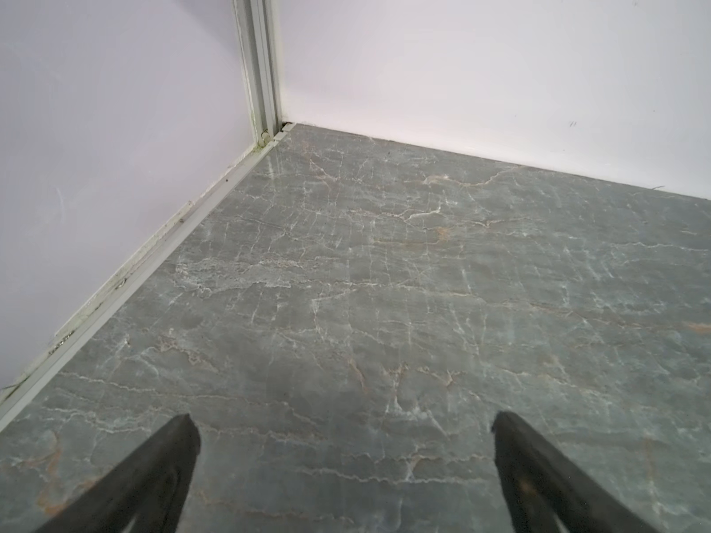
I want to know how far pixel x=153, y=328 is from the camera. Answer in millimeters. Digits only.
204

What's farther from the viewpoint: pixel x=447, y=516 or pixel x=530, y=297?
pixel x=530, y=297

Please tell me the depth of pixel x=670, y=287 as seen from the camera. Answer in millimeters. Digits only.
263

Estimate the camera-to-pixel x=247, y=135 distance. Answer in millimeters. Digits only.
405

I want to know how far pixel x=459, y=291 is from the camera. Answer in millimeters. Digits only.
244

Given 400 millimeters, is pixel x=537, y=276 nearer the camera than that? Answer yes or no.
Yes.

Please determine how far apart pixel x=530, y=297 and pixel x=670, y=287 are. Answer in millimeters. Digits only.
123

